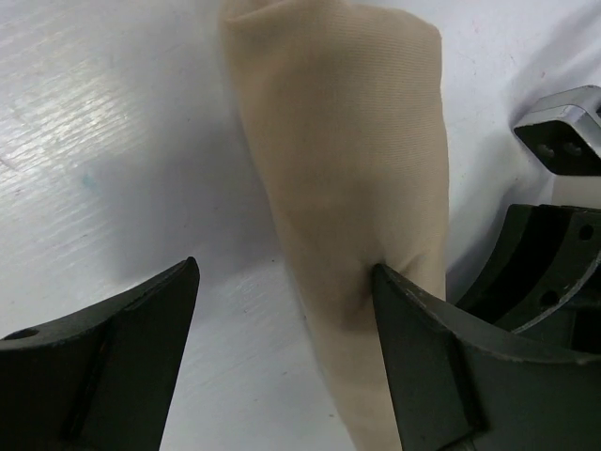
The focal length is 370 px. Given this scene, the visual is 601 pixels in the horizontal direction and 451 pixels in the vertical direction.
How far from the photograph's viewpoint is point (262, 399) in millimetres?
207

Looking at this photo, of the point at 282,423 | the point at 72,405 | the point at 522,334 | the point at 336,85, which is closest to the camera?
the point at 72,405

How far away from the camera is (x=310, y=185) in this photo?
141mm

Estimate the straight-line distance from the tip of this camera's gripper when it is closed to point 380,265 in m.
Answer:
0.038

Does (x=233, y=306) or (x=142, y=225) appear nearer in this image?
(x=142, y=225)

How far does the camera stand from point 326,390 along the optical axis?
22.1cm

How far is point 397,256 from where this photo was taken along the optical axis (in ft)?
0.494

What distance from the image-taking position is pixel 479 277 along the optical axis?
0.721ft

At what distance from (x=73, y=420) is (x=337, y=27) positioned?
0.128 m

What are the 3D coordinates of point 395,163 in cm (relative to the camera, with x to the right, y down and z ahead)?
(3.6, -2.4, 13.8)

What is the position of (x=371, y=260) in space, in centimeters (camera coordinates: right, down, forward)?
(2.9, 1.3, 14.9)

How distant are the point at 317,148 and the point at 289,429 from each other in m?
0.174

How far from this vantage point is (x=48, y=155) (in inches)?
5.42

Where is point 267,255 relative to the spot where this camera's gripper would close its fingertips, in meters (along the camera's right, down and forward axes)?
(-0.010, -0.004, 0.031)

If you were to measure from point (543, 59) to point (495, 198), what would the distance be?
80 millimetres

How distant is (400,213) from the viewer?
5.69 inches

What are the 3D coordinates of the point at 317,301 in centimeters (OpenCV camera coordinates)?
(0.8, 3.2, 16.0)

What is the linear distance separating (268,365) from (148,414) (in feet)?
0.338

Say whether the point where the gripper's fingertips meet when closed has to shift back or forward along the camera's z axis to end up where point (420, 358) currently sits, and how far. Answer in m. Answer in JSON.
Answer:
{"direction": "back", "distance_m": 0.057}

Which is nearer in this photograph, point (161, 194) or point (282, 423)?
point (161, 194)

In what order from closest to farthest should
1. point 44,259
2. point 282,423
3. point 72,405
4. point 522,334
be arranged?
point 72,405, point 44,259, point 522,334, point 282,423

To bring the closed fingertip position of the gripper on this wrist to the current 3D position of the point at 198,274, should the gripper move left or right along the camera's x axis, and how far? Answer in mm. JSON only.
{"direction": "left", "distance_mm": 36}

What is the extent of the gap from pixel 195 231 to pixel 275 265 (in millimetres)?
43

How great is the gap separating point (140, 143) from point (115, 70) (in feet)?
0.090

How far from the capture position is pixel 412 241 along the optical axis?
0.151 metres

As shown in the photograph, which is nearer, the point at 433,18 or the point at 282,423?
the point at 433,18

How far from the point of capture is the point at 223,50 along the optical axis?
14.6 centimetres
